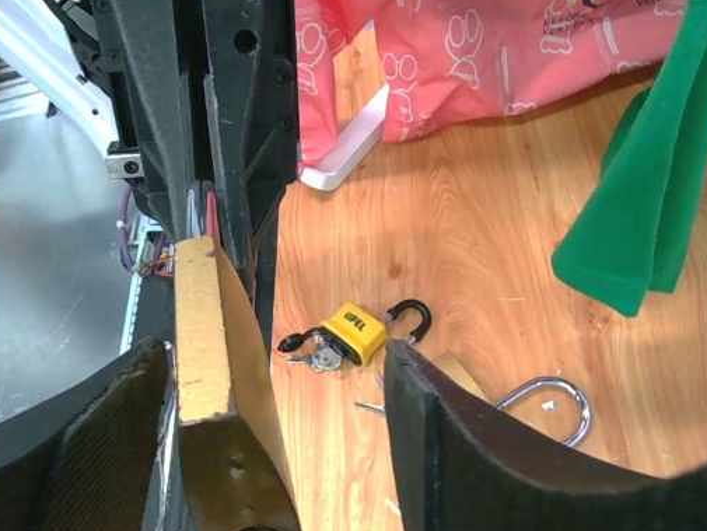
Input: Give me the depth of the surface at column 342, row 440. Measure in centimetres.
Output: About 48.3 centimetres
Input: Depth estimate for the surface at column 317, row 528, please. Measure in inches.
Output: About 17.8 inches
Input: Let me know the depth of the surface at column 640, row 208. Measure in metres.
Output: About 0.309 metres
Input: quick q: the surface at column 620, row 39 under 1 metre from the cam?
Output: Yes
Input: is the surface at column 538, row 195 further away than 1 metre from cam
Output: No
